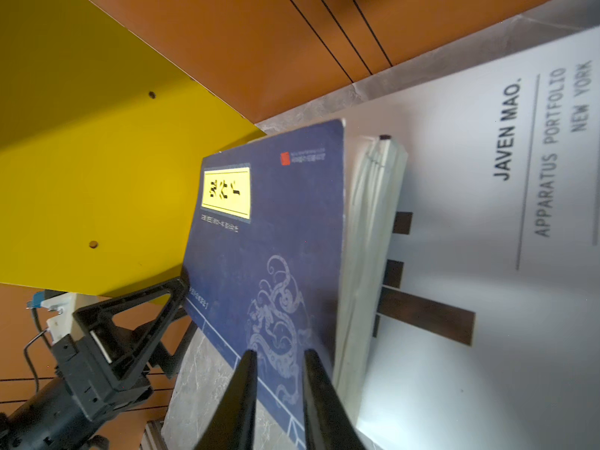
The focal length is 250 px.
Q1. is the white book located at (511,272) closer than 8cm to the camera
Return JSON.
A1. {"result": false}

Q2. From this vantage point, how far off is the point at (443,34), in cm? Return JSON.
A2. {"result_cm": 35.4}

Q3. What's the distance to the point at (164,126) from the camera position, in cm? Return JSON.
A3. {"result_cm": 21.8}

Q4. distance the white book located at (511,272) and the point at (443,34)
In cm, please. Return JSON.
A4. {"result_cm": 37.8}

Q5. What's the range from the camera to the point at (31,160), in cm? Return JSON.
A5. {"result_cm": 15.7}

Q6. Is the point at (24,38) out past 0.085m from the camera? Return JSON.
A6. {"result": true}

